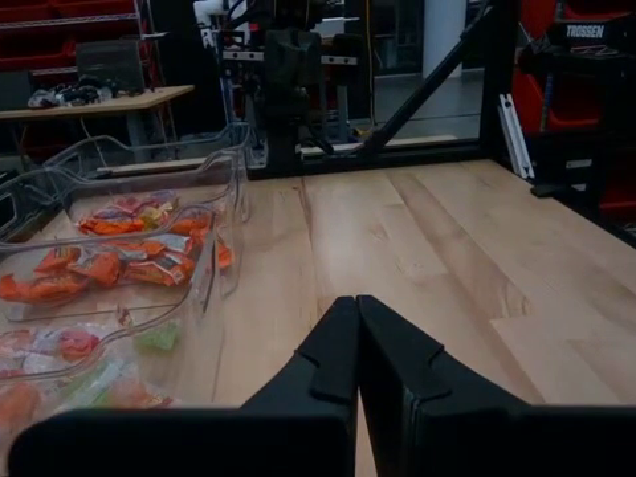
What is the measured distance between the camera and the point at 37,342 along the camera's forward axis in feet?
1.215

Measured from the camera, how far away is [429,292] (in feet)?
1.323

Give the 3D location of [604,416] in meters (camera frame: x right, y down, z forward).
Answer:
(0.023, 0.014, 0.035)

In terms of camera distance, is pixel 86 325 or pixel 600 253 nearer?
pixel 86 325

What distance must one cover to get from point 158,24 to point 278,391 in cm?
372.6

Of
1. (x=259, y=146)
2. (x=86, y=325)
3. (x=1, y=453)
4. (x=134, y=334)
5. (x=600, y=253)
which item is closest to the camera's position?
(x=1, y=453)

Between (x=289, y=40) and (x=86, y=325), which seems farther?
(x=289, y=40)

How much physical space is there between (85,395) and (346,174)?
529 millimetres

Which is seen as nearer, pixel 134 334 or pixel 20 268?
pixel 134 334

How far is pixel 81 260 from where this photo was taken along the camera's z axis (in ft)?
1.500

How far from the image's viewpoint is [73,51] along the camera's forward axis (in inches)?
120.31

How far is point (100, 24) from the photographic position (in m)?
3.097

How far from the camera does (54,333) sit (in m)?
0.377

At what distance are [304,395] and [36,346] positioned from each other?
1.309ft

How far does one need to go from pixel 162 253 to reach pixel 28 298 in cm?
13.0

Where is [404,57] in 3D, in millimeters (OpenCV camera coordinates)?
(928, -1939, 4612)

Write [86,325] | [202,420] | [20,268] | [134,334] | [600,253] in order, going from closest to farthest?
[202,420] → [134,334] → [86,325] → [600,253] → [20,268]

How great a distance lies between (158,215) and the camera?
57.5 cm

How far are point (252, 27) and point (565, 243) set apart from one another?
0.478 m

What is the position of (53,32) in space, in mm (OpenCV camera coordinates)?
(-1944, -1515, 3104)

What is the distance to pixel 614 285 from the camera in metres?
0.392

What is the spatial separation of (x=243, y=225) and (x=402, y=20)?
15.167 ft

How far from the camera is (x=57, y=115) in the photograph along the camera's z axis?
2332mm
